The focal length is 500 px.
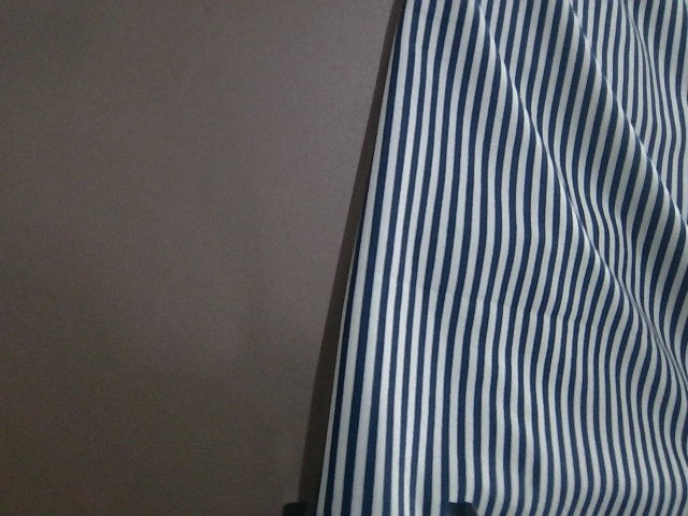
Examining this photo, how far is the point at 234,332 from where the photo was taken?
0.167m

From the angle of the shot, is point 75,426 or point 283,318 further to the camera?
point 283,318

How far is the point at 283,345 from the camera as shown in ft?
0.563

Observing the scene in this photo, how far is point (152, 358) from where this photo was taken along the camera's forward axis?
0.156m

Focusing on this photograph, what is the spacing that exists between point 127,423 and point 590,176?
0.218 m

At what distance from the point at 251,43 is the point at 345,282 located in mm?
96

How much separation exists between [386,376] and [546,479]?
8.0 centimetres

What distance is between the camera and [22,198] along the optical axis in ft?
0.497

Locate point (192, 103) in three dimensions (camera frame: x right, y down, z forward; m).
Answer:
(-0.053, -0.055, 0.175)

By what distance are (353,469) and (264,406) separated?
3.7cm

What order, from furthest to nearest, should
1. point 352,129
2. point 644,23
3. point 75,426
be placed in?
point 644,23
point 352,129
point 75,426

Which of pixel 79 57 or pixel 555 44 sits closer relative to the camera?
pixel 79 57

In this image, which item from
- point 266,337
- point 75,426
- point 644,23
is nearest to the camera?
point 75,426

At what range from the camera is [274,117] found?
0.607 ft

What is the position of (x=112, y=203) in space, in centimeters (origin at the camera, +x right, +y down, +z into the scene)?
(-7.4, -1.8, 16.0)

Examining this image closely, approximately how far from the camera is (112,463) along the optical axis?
0.148 m

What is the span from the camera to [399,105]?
20.3 cm

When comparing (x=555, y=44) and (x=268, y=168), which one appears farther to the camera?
(x=555, y=44)

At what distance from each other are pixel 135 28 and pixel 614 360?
234 mm

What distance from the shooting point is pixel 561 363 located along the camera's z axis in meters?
0.211

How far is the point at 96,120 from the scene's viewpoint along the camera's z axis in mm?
163

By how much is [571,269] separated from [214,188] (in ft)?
0.498

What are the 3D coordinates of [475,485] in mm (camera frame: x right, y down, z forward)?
(49, 84, 186)
